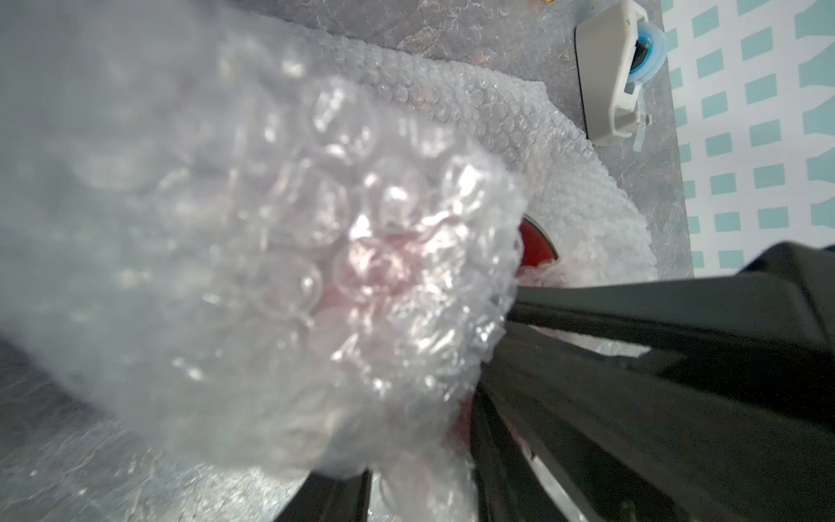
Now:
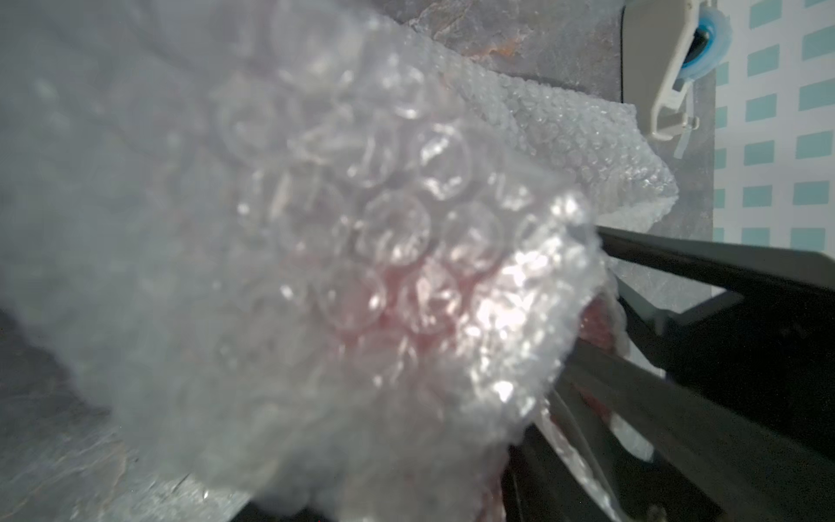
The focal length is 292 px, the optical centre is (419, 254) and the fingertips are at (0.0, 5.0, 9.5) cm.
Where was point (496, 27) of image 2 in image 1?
[463, 51]
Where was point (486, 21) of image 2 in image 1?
[454, 47]
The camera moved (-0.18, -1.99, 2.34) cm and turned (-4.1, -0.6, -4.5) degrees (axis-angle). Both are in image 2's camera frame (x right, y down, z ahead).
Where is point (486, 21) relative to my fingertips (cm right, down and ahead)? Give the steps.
In image 1: (454, 47)
Lens distortion: small
Corrected for the turn = (454, 47) rotated by (4.1, 0.6, 4.5) degrees = (477, 17)
Parallax in x = 477 - 486 = -9 px, too small to triangulate
Depth by eye: about 17.2 cm
Right of the camera: about 4.0 cm
Down from the camera: about -12.9 cm
From the fingertips = (right, down, depth) - fingertips = (4.0, -12.9, 17.2) - (0.0, 5.0, 9.5) = (4.0, -17.9, 7.7) cm
Between the fingers? no
